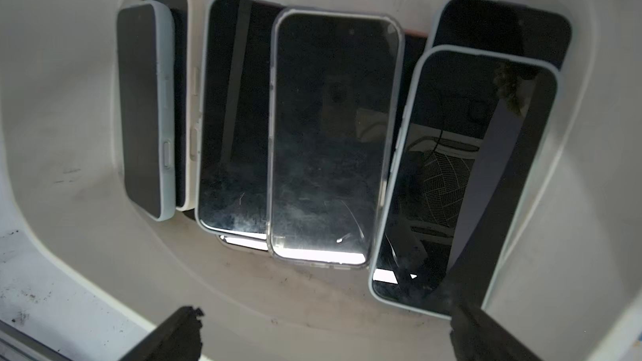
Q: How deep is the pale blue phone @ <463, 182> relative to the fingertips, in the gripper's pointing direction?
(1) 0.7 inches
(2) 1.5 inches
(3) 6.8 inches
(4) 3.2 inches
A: 4
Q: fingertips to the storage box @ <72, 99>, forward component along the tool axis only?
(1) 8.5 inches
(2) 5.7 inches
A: 2
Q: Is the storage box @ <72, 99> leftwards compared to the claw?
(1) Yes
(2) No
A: 1
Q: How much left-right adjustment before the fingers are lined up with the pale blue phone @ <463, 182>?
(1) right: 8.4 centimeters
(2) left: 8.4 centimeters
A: 1
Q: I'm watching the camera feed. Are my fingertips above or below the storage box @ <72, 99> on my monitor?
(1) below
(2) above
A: 1
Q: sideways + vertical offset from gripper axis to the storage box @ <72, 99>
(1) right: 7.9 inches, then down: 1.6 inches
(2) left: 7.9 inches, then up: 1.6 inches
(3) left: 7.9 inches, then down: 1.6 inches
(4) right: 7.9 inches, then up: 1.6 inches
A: 2
